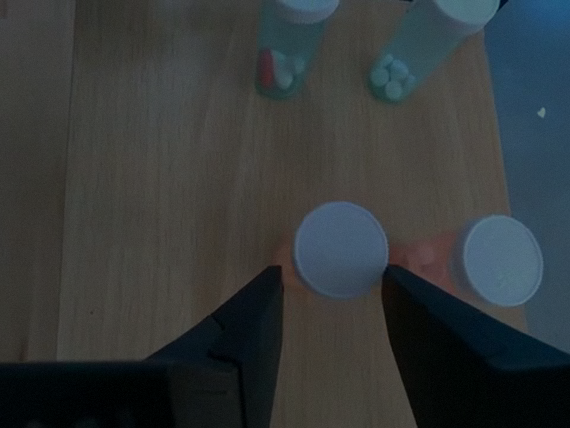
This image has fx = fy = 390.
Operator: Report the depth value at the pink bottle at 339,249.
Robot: The depth is 10.0 cm.
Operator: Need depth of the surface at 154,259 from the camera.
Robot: 15.2 cm.
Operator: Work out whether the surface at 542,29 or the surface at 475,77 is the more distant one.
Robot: That would be the surface at 542,29.
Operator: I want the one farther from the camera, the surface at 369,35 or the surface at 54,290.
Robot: The surface at 54,290 is the more distant one.
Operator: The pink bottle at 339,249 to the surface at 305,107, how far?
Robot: They're about 9.4 cm apart.
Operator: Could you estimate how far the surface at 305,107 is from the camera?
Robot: About 17.5 cm from the camera.
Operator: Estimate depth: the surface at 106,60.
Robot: The surface at 106,60 sits about 16.3 cm away.
